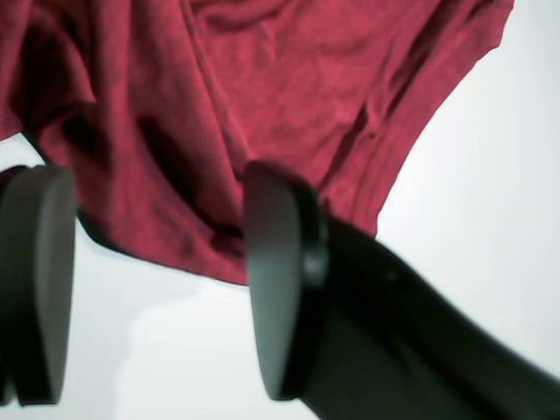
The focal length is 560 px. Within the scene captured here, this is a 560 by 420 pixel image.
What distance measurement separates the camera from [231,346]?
273 millimetres

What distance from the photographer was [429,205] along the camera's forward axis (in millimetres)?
357

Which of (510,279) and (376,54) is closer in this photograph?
(376,54)

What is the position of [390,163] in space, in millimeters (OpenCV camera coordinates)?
(56, -25, 322)

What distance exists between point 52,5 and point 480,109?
270 mm

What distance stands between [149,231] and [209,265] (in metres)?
0.035

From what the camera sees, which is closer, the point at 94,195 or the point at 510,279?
the point at 94,195

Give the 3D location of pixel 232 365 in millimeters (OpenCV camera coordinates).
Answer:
(-24, 76, 277)

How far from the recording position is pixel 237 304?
0.888 ft

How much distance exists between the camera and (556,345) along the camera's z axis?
1.687 feet

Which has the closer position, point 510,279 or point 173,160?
point 173,160

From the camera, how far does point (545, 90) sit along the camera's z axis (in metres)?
0.418

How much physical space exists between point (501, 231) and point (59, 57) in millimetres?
326

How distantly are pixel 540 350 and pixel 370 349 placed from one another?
46.9cm

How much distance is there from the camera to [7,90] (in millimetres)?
183

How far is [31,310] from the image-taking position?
7.4 cm

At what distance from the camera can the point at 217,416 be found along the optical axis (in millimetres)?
277

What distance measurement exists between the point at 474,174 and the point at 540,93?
79 millimetres

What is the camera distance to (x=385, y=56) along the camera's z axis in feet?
1.016

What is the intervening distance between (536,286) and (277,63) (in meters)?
0.305

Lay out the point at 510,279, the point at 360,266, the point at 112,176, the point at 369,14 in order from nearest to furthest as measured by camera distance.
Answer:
the point at 360,266, the point at 112,176, the point at 369,14, the point at 510,279

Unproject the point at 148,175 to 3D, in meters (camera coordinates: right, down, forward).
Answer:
(-0.054, -0.014, 0.227)

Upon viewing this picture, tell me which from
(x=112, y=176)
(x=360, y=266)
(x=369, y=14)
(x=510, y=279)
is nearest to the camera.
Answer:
(x=360, y=266)
